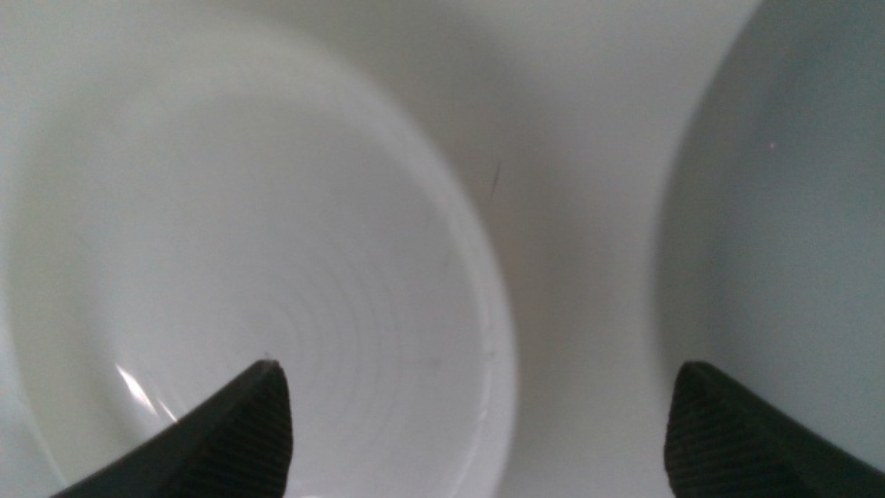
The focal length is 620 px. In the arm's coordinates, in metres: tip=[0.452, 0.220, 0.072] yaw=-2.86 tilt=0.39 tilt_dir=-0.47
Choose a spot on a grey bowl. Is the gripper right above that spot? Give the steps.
Grey bowl: pixel (795, 208)
Going straight down, the gripper lands at: (525, 345)
Offset right in the picture ≈ 0.066 m
Offset up in the picture ≈ 0.039 m
Picture right, in the arm's axes = (cos(yaw), sin(yaw)) = (cos(-2.86), sin(-2.86)) = (-0.961, -0.278)
Picture up, in the arm's axes = (-sin(yaw), cos(yaw)) = (0.278, -0.961)
Move = offset right * picture right + offset up * picture up = 0.066 * (-0.961, -0.278) + 0.039 * (0.278, -0.961) = (-0.053, -0.056) m
New position = tip + move = (0.452, 0.220) + (-0.053, -0.056) = (0.399, 0.164) m
Distance to move = sqrt((-0.053)^2 + (-0.056)^2) = 0.077 m
Lined up (within 0.02 m)? 0.077 >= 0.02, so no
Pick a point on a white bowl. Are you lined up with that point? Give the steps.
White bowl: pixel (237, 263)
Going straight down, the gripper lands at: (525, 345)
Offset right in the picture ≈ -0.090 m
Offset up in the picture ≈ 0.021 m
Picture right, in the arm's axes = (cos(yaw), sin(yaw)) = (cos(-2.86), sin(-2.86)) = (-0.961, -0.278)
Picture up, in the arm's axes = (-sin(yaw), cos(yaw)) = (0.278, -0.961)
Move = offset right * picture right + offset up * picture up = -0.090 * (-0.961, -0.278) + 0.021 * (0.278, -0.961) = (0.092, 0.005) m
New position = tip + move = (0.452, 0.220) + (0.092, 0.005) = (0.544, 0.225) m
Distance to move = sqrt(0.092^2 + 0.005^2) = 0.092 m
Lined up (within 0.02 m)? 0.092 >= 0.02, so no
